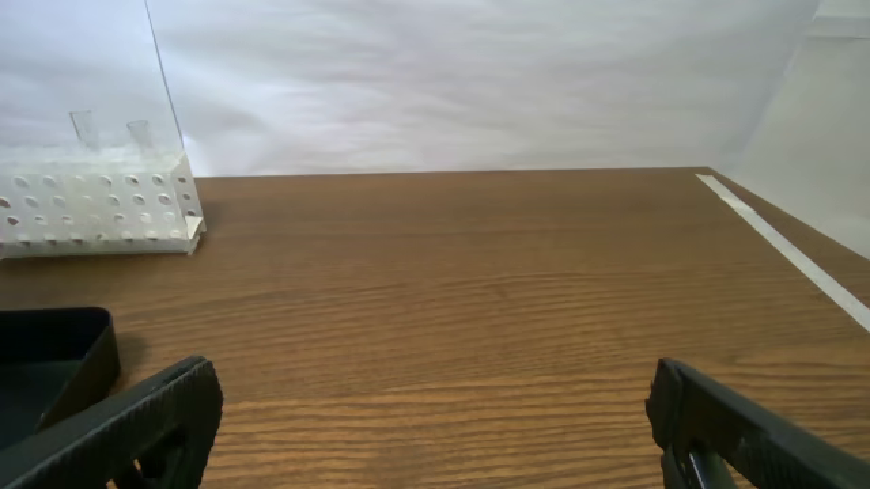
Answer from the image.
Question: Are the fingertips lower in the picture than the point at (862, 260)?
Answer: Yes.

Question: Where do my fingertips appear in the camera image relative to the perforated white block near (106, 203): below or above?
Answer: In the camera image, the fingertips are below the perforated white block near (106, 203).

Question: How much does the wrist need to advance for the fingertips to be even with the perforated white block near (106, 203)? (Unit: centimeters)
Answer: 27.2 cm.

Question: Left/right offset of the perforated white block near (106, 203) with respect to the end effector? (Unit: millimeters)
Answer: Roughly 319 mm to the left for the perforated white block near (106, 203).

